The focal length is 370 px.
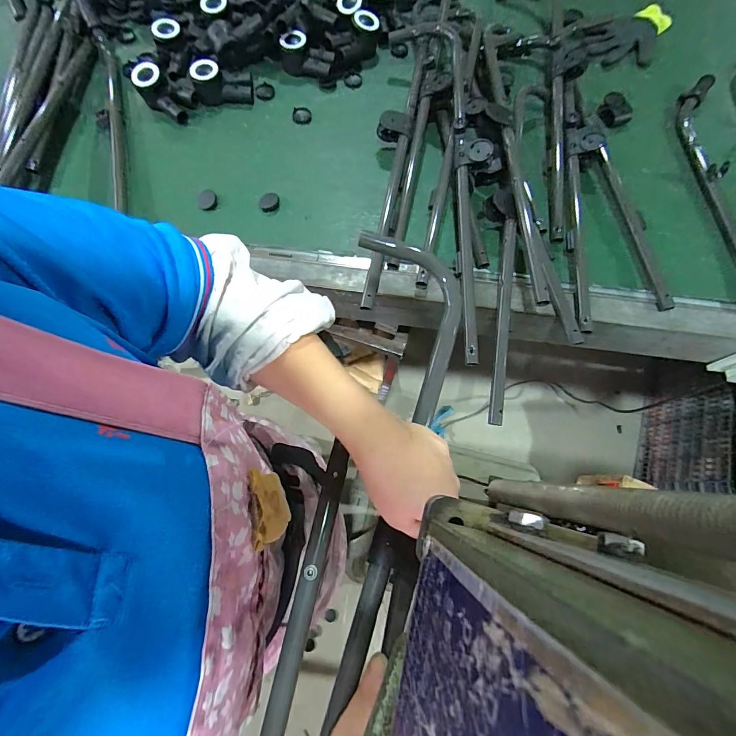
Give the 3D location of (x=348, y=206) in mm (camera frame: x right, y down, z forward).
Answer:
(-33, -279, 634)

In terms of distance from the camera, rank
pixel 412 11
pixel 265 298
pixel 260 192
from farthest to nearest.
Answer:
pixel 412 11 → pixel 260 192 → pixel 265 298

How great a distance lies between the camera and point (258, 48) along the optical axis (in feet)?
2.261

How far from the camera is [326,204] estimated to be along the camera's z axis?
0.629 m

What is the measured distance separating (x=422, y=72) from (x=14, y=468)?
2.683ft

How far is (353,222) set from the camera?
62.1cm

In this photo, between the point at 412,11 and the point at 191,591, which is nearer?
the point at 191,591

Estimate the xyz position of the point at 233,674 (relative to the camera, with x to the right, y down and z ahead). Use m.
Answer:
(-0.070, 0.159, 0.191)

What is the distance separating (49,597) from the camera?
0.138 metres

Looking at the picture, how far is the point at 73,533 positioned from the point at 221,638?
0.087 metres

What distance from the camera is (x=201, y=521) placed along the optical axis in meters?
0.183

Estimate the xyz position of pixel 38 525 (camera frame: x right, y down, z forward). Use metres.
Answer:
(-0.127, 0.061, 0.141)

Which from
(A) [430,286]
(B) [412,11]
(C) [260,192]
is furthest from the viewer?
(B) [412,11]

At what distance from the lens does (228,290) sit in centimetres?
29.4

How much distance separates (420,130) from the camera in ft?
2.211

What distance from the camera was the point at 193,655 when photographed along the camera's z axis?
6.45 inches

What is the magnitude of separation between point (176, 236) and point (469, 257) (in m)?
0.452

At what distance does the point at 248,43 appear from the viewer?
2.249ft

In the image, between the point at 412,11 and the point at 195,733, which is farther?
the point at 412,11

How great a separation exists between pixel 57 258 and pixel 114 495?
13.2 cm

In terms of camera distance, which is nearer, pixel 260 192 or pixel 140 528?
pixel 140 528

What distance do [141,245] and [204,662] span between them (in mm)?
247

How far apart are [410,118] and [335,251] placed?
0.271 meters
